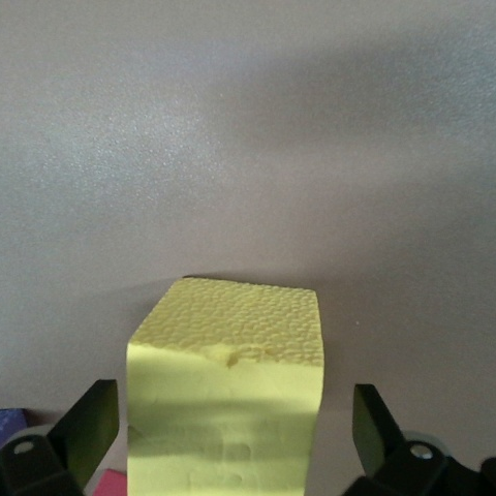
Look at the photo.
Operator: Give the straight-line distance between the yellow cube @ 227,403 and the tool tip. Roughly is fine.
Robot: 0.05 m
